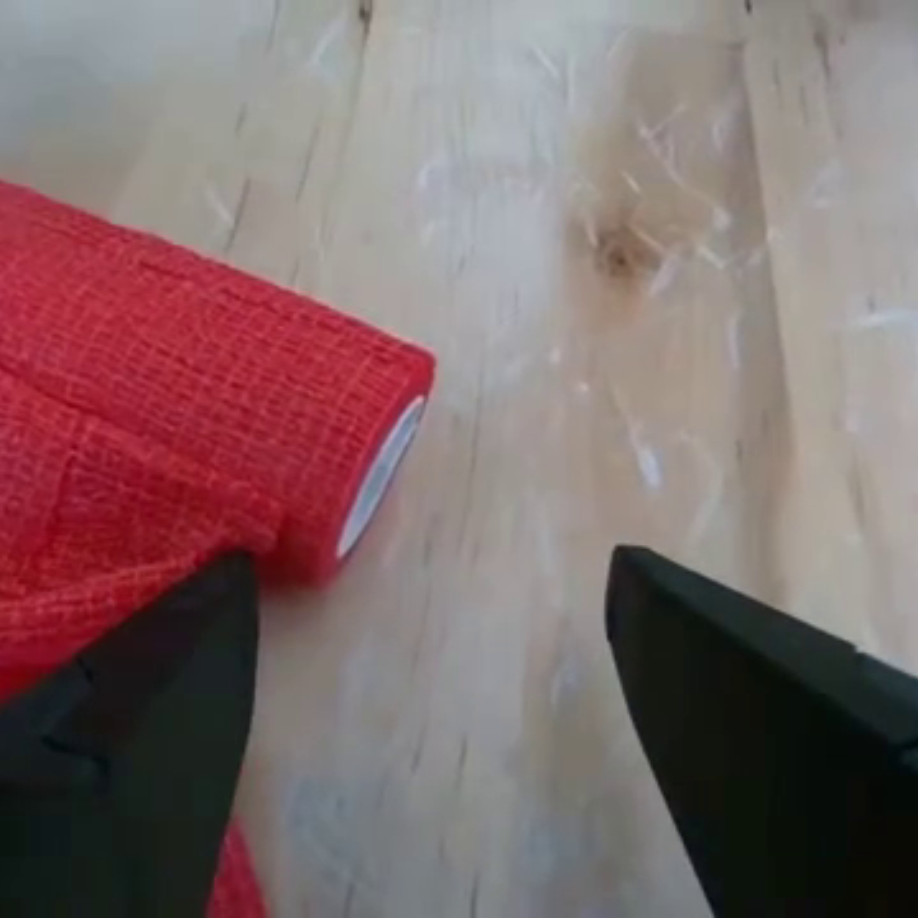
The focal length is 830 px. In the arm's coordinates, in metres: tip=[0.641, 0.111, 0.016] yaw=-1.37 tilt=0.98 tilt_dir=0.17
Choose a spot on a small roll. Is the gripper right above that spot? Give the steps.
Small roll: at (154, 322)
Going straight down, the gripper lands at: (423, 632)
Error right in the image ~ -0.040 m
Error up in the image ~ 0.034 m
Image right, in the arm's axes = (cos(yaw), sin(yaw)) = (cos(-1.37), sin(-1.37)) = (0.199, -0.980)
Image up, in the arm's axes = (-sin(yaw), cos(yaw)) = (0.980, 0.199)
Move = error right * image right + error up * image up = -0.040 * (0.199, -0.980) + 0.034 * (0.980, 0.199) = (0.025, 0.046) m
New position = tip + move = (0.641, 0.111) + (0.025, 0.046) = (0.666, 0.157) m
Length of the move = sqrt(0.025**2 + 0.046**2) = 0.052 m
Lined up (within 0.02 m)? 0.052 >= 0.02, so no
